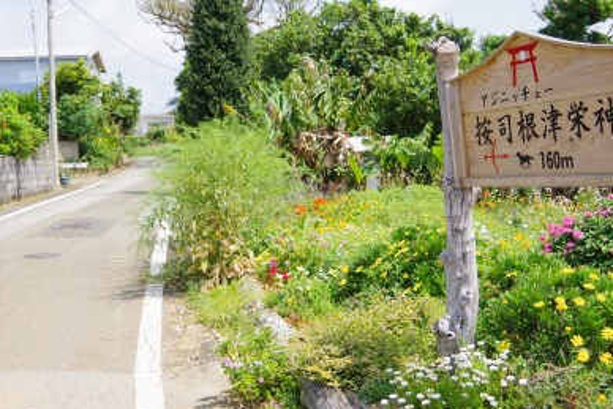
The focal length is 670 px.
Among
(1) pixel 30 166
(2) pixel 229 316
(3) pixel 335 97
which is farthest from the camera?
(1) pixel 30 166

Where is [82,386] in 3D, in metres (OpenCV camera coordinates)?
(-1.75, 1.42, 5.25)

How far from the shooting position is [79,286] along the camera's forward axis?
8.49 meters

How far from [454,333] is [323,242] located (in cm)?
388

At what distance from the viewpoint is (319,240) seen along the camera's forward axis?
8431mm

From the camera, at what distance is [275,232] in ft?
28.3

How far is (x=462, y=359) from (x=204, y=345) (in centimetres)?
280

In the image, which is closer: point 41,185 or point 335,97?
point 335,97

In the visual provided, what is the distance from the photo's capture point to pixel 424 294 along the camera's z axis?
5.82m

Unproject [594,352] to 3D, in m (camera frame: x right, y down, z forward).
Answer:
(1.76, 0.90, 4.18)

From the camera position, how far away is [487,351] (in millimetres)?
4766

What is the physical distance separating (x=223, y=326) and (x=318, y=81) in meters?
10.00

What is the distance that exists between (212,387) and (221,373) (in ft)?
0.97

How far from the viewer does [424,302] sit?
5470 millimetres

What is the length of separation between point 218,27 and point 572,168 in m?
19.1

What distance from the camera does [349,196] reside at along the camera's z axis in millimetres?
12550

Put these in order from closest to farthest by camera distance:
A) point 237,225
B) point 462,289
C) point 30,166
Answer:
point 462,289 → point 237,225 → point 30,166

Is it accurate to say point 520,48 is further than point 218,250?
No

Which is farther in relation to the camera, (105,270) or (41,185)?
(41,185)

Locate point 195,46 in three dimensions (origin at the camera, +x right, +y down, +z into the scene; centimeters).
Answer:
(-363, -514, 2164)

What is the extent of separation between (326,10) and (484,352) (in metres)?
24.1

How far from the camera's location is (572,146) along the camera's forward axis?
3.78m

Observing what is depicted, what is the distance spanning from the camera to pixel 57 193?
21701 millimetres
